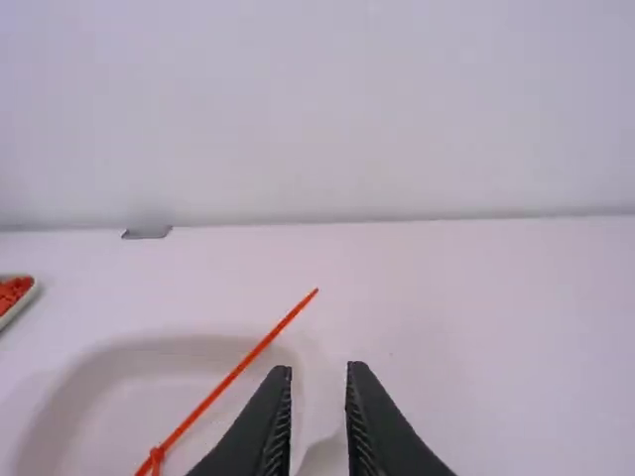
measured depth of the point at [241, 259] = 50.6 centimetres
spatial distance the point at [268, 115] to the point at [428, 161] = 23.6 centimetres
the point at [472, 226] observed depth = 57.1 centimetres
depth to the point at [47, 208] = 58.8 centimetres
the point at [428, 161] distance to camera = 56.3 centimetres
the point at [602, 221] depth from viewpoint = 58.0 centimetres
